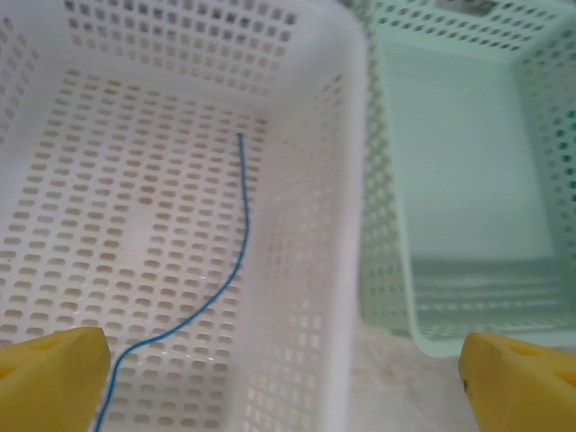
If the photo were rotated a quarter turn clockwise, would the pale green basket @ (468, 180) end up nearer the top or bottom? Bottom.
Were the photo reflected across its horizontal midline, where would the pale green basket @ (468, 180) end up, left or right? Right.
